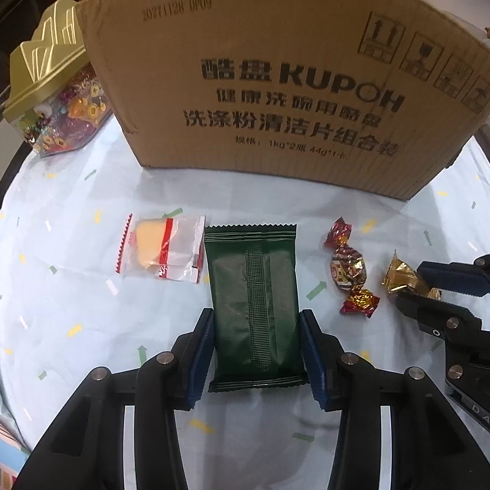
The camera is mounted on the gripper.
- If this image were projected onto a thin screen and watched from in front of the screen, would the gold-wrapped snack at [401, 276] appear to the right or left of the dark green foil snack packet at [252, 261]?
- right
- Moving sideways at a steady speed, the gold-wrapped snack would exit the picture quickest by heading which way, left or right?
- right
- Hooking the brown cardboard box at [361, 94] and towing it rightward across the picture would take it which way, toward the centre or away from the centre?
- away from the centre
